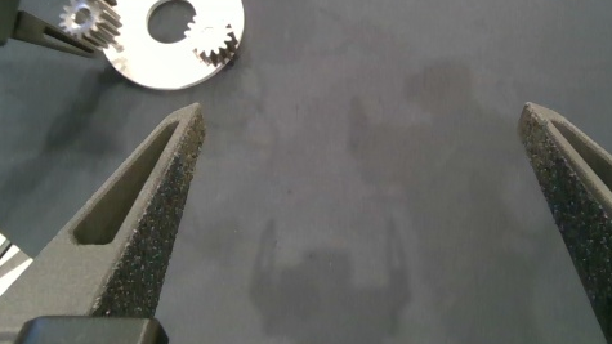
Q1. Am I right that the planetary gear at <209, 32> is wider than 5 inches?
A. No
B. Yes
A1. A.

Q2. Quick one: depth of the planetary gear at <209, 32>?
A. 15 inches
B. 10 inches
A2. A.

